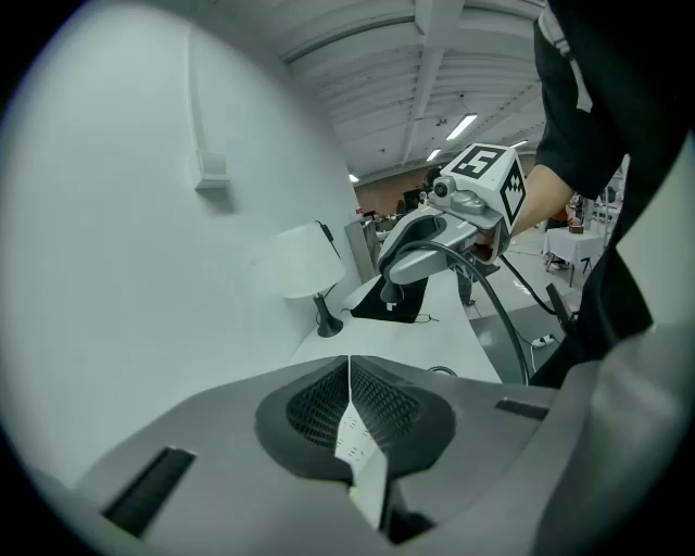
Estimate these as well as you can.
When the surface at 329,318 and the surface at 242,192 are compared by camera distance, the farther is the surface at 329,318.
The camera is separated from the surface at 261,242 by 0.46 meters.
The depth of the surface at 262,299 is 0.43 meters.
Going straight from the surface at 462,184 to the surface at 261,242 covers 0.50 meters.
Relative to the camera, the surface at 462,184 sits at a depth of 0.14 meters.
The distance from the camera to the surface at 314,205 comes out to 0.82 meters.
